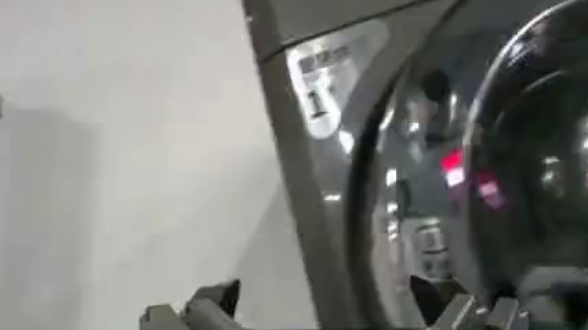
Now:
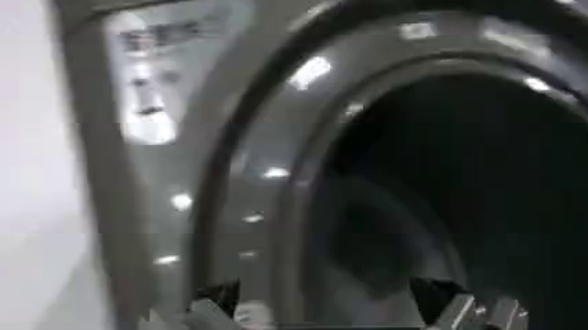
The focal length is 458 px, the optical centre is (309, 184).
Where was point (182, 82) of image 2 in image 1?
[338, 91]
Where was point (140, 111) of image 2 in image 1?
[313, 114]
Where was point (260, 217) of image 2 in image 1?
[393, 186]
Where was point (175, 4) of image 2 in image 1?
[332, 33]
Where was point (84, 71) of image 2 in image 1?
[276, 88]
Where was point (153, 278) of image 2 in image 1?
[325, 225]
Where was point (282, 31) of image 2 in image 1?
[410, 44]
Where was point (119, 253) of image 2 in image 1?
[304, 209]
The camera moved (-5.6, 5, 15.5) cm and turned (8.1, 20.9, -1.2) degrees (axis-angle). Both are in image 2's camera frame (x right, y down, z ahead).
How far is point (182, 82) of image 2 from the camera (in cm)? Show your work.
In image 1: (338, 91)
Lens distortion: small
With the camera's turn undone = (338, 91) rotated by (-8.1, -20.9, 1.2) degrees = (169, 154)
Shift in y = 154 − 82 = 72 px
Pixels from centre = 154 − 184 = -30 px
Depth = (focal length × move down − pixels from centre × move ahead) ÷ shift = (458 × 5 − (-30) × 15.5) ÷ 72 = (2290 − (-465)) ÷ 72 = 2755 ÷ 72 = 38.3 cm
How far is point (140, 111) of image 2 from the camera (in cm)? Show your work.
In image 1: (313, 114)
Lens distortion: small
With the camera's turn undone = (313, 114) rotated by (-8.1, -20.9, 1.2) degrees = (140, 176)
Shift in y = 176 − 111 = 65 px
Pixels from centre = 176 − 184 = -8 px
Depth = (focal length × move down − pixels from centre × move ahead) ÷ shift = (458 × 5 − (-8) × 15.5) ÷ 65 = (2290 − (-124)) ÷ 65 = 2414 ÷ 65 = 37.1 cm
